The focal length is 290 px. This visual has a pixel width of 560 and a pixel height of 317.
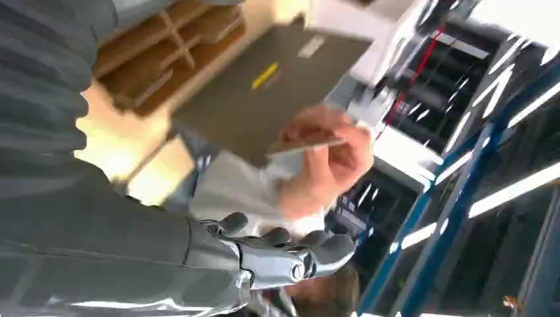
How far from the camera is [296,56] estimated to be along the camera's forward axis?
0.53 m

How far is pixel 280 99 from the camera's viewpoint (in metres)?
0.48
